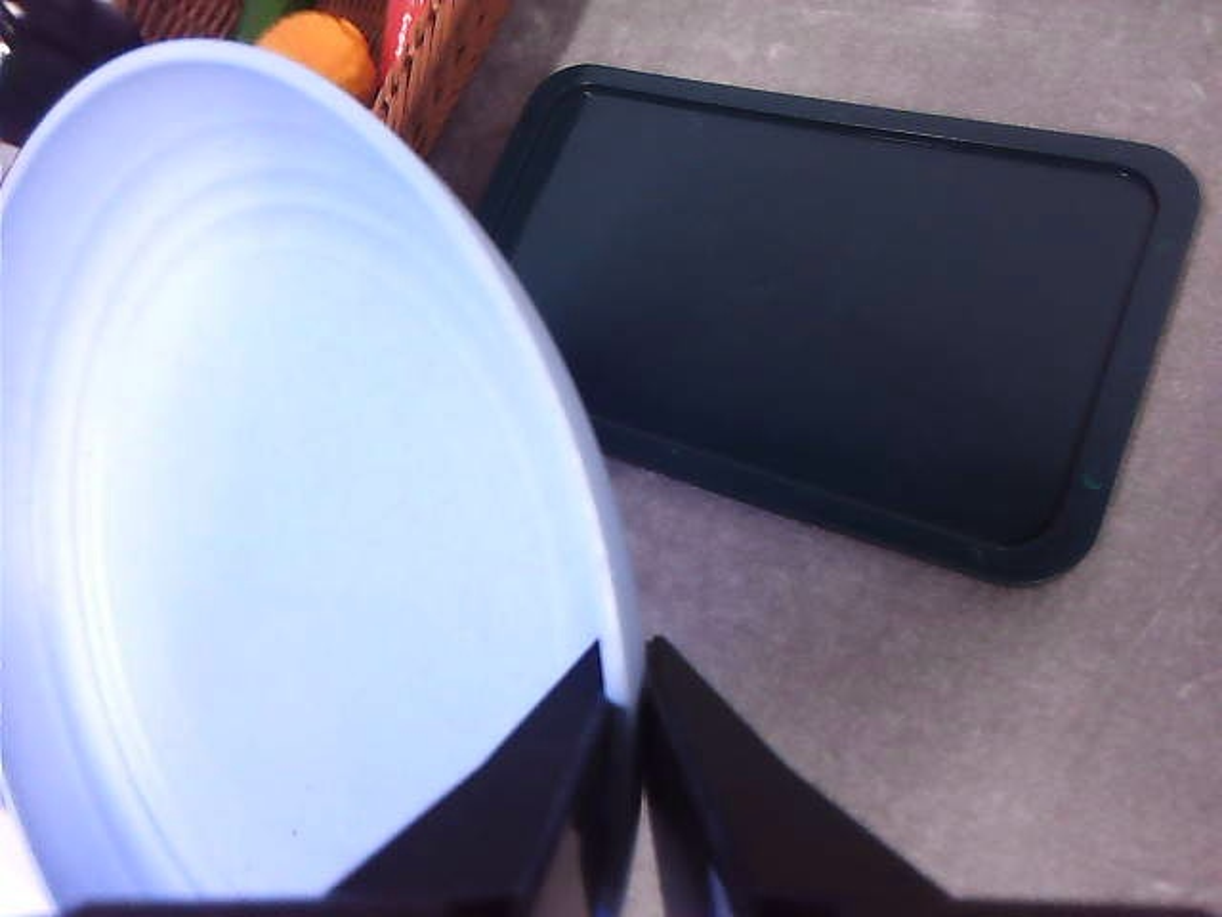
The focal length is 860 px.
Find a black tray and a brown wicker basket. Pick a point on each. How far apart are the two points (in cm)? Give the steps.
Black tray: pixel (871, 323), depth ≈ 31.1 cm
Brown wicker basket: pixel (451, 37), depth ≈ 35.4 cm
Gap in the image plane ≈ 20.2 cm
Depth gap = 35.4 − 31.1 = 4.3 cm
Straight-line distance = √(gap in the image plane² + depth gap²) = √(20.2² + 4.3²) = 20.7 cm
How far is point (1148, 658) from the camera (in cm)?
25.8
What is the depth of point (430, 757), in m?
0.153
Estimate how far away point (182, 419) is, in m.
0.181
